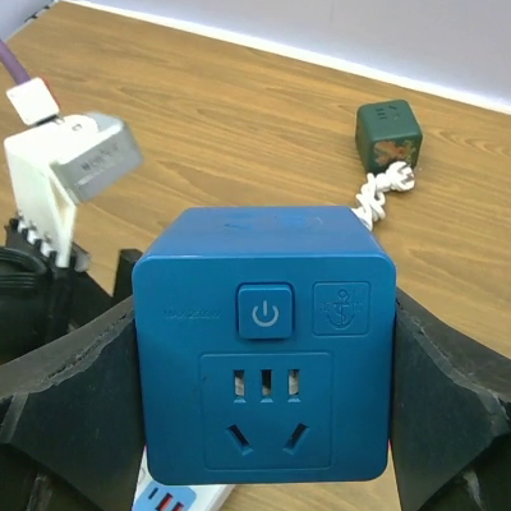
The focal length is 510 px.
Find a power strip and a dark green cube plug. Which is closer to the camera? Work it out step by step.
Power strip: at (164, 507), depth ≈ 34.5 cm
Dark green cube plug: at (388, 130), depth ≈ 50.8 cm
Compare the depths: 34.5 < 50.8
Closer: power strip
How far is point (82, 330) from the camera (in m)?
0.11
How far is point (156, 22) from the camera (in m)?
0.75
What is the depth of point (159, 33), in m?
0.73
